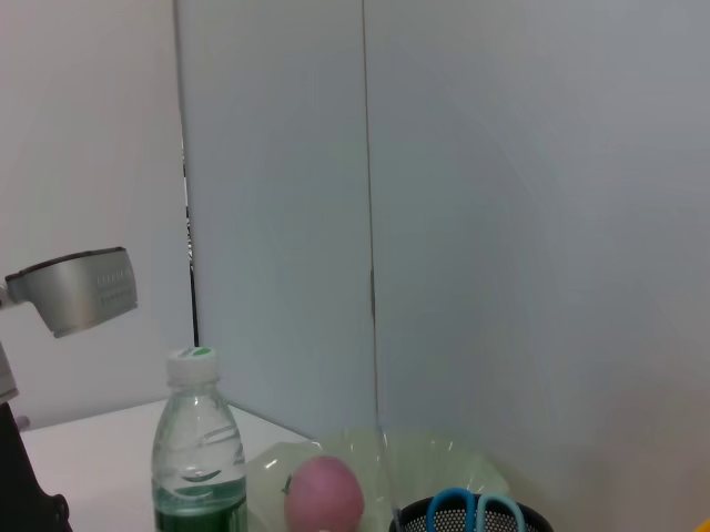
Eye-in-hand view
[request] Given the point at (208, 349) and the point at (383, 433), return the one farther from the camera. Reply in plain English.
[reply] The point at (383, 433) is more distant.
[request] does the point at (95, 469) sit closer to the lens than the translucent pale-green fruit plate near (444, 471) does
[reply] No.
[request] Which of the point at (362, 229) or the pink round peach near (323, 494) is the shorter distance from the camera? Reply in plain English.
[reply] The pink round peach near (323, 494) is closer.
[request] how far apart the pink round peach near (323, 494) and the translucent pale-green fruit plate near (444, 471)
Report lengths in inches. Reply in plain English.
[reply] Approximately 4.6 inches.
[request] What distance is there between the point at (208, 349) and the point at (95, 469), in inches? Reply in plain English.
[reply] roughly 14.5 inches
